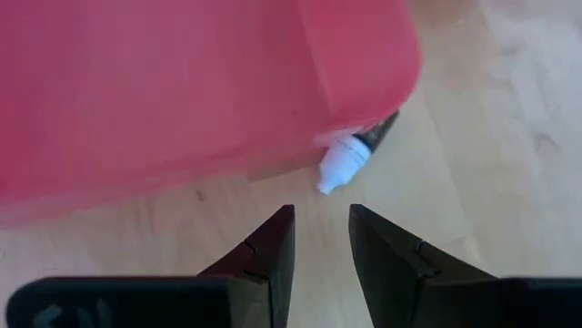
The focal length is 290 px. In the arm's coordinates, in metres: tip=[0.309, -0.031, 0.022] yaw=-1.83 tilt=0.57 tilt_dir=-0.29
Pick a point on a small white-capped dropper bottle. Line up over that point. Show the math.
Small white-capped dropper bottle: at (350, 157)
Where the gripper would land: (314, 218)
Gap right in the image ≈ 0.014 m
Gap up in the image ≈ 0.025 m
Image right, in the arm's axes = (cos(yaw), sin(yaw)) = (cos(-1.83), sin(-1.83)) = (-0.256, -0.967)
Image up, in the arm's axes = (-sin(yaw), cos(yaw)) = (0.967, -0.256)
Move = gap right · image right + gap up · image up = 0.014 · (-0.256, -0.967) + 0.025 · (0.967, -0.256) = (0.021, -0.020) m
New position = tip + move = (0.309, -0.031) + (0.021, -0.020) = (0.330, -0.051) m
Distance to move = √(0.021² + (-0.020)²) = 0.029 m
Lined up before the move (within 0.02 m)? 0.029 ≥ 0.02, so no
